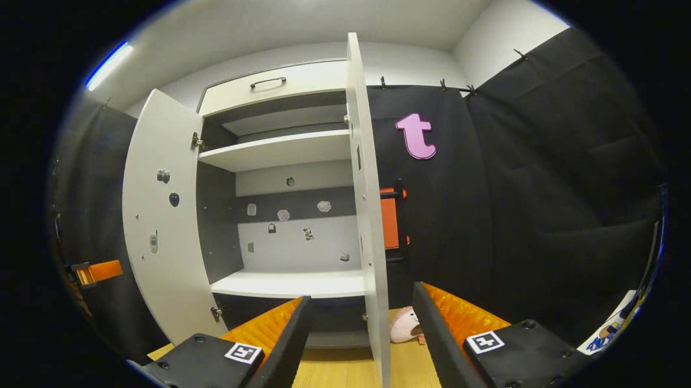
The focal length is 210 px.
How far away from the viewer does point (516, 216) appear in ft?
2.489

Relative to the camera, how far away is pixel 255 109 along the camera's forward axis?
1.929 feet

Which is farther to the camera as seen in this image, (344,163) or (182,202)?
(344,163)

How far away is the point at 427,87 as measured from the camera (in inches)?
41.85

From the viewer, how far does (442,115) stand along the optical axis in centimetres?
101.8

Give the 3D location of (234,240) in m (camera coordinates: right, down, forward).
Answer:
(-0.460, 0.210, 0.754)

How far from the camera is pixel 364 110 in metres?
0.261

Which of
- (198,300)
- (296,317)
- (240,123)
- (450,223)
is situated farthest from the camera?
(450,223)

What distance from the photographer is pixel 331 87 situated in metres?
0.534

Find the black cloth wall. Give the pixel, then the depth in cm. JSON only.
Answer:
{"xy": [524, 182], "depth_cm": 71.2}

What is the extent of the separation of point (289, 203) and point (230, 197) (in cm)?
25.8

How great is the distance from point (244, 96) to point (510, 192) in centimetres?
120.3

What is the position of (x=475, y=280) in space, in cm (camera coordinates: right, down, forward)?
(69.7, 52.2, 87.9)

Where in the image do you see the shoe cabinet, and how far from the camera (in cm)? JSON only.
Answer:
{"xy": [283, 149], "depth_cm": 60.7}

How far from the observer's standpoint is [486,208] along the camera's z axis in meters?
0.917

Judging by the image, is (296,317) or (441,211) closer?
(296,317)

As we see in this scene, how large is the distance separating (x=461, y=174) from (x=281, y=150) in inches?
34.04

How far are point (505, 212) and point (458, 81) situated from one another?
5.191 ft

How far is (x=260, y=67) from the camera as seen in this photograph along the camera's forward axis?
1432 mm
